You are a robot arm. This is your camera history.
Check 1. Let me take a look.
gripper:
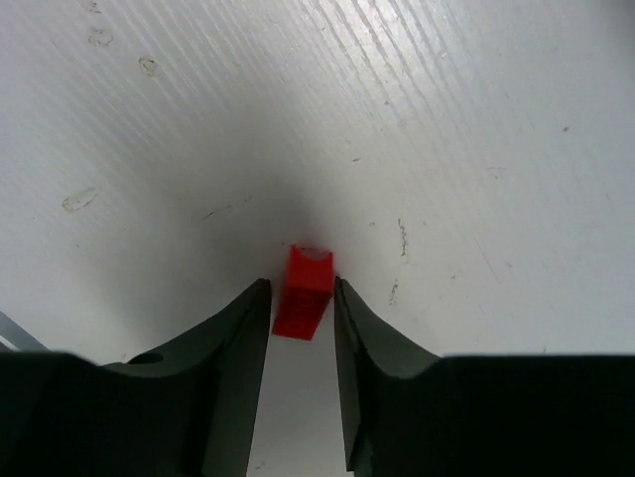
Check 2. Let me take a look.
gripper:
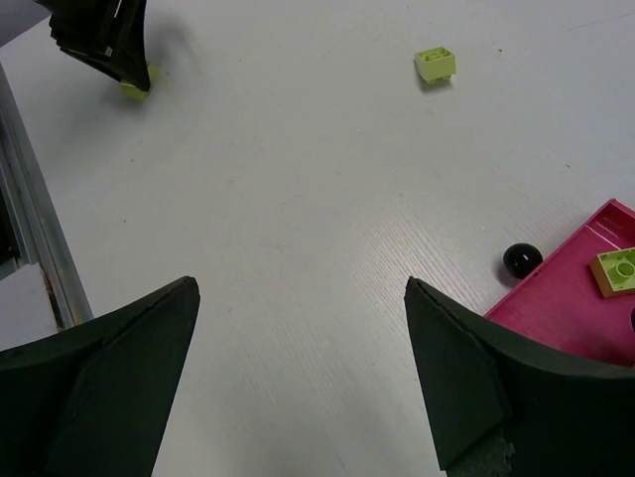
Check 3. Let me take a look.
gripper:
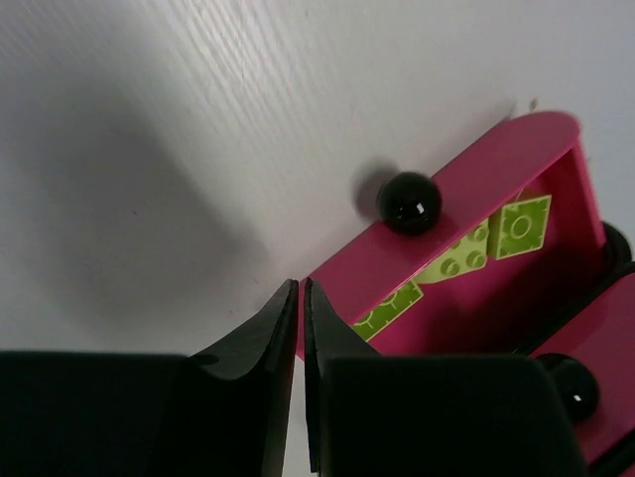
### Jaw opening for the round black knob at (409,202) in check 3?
28 millimeters.

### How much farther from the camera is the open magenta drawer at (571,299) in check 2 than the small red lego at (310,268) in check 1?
182 millimeters.

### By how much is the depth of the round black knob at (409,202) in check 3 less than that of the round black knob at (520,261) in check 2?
144 millimeters.

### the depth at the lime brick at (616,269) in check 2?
300 millimeters.

